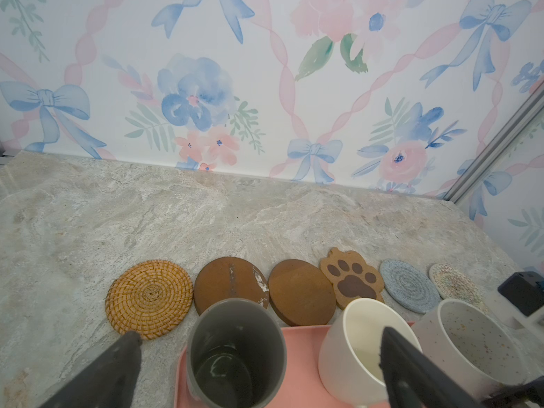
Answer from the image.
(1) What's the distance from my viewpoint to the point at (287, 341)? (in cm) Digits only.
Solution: 31.2
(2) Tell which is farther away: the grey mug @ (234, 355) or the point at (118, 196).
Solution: point at (118, 196)
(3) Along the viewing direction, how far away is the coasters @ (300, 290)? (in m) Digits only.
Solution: 0.370
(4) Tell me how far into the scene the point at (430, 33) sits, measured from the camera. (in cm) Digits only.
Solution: 50.1
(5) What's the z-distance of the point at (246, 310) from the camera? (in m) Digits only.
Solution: 0.218
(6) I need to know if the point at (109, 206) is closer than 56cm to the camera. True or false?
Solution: True.
